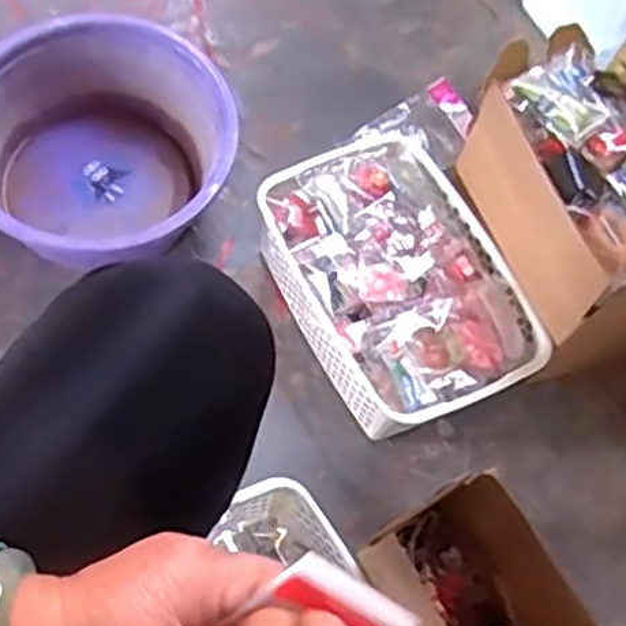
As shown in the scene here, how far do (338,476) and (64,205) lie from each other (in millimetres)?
438

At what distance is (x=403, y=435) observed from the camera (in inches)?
35.19

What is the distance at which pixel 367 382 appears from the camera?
32.51 inches

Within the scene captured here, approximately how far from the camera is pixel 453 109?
109.8 cm

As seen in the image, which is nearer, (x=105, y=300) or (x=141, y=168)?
(x=105, y=300)

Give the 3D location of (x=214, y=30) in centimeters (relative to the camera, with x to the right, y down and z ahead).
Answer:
(-12.9, -35.3, 112.6)

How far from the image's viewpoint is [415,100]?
3.540ft

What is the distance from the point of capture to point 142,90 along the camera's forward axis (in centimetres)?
97.9

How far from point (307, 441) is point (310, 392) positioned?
5.6 centimetres

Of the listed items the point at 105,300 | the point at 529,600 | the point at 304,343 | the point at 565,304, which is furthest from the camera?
the point at 304,343

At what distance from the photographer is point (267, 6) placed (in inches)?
45.25

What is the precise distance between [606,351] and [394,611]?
678 mm

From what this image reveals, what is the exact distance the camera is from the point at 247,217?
978mm

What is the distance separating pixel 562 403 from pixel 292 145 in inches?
16.58

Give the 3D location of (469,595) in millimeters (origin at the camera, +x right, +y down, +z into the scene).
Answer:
(141, 255, 767)

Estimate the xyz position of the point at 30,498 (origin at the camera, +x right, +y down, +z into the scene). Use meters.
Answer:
(-0.139, 0.091, 0.397)

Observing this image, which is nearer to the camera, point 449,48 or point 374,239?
point 374,239

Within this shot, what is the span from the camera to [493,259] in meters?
0.919

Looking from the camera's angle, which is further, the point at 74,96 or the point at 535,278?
the point at 74,96

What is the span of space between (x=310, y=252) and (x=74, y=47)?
35.5cm

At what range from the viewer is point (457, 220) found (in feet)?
3.051

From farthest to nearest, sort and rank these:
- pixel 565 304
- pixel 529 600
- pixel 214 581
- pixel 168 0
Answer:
pixel 168 0, pixel 565 304, pixel 529 600, pixel 214 581

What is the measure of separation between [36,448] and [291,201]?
529mm
